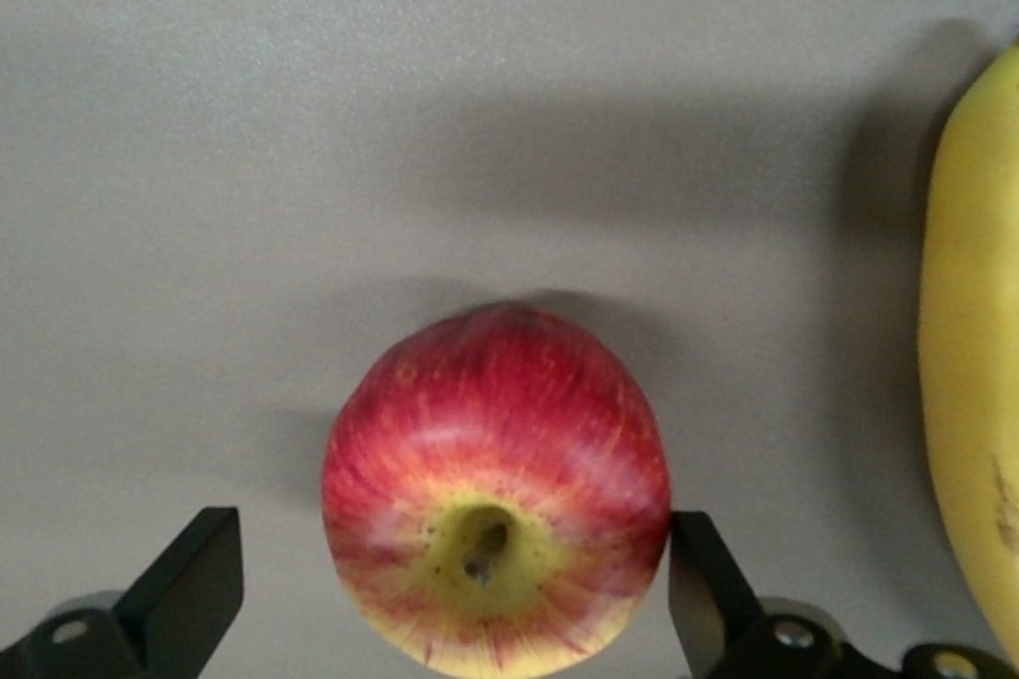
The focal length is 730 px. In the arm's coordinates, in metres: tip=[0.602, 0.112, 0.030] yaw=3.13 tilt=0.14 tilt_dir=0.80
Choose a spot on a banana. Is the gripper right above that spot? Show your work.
Banana: pixel (1006, 333)
Going straight down, the gripper lands at: (454, 550)
Error right in the picture ≈ 0.113 m
Error up in the picture ≈ 0.050 m
Picture right, in the arm's axes = (cos(yaw), sin(yaw)) = (cos(3.13), sin(3.13)) = (-1.000, 0.012)
Picture up, in the arm's axes = (-sin(yaw), cos(yaw)) = (-0.012, -1.000)
Move = error right · picture right + error up · picture up = 0.113 · (-1.000, 0.012) + 0.050 · (-0.012, -1.000) = (-0.114, -0.049) m
Goal = tip + move = (0.602, 0.112) + (-0.114, -0.049) = (0.488, 0.063) m
Distance to move = √((-0.114)² + (-0.049)²) = 0.124 m
Lined up (within 0.02 m)? 0.124 ≥ 0.02, so no
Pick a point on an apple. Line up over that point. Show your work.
Apple: pixel (497, 478)
Going straight down, the gripper lands at: (454, 550)
Error right in the picture ≈ 0.013 m
Error up in the picture ≈ 0.029 m
Picture right, in the arm's axes = (cos(yaw), sin(yaw)) = (cos(3.13), sin(3.13)) = (-1.000, 0.012)
Picture up, in the arm's axes = (-sin(yaw), cos(yaw)) = (-0.012, -1.000)
Move = error right · picture right + error up · picture up = 0.013 · (-1.000, 0.012) + 0.029 · (-0.012, -1.000) = (-0.013, -0.029) m
Goal = tip + move = (0.602, 0.112) + (-0.013, -0.029) = (0.589, 0.083) m
Distance to move = √((-0.013)² + (-0.029)²) = 0.032 m
Lined up before the move (within 0.02 m)? 0.032 ≥ 0.02, so no
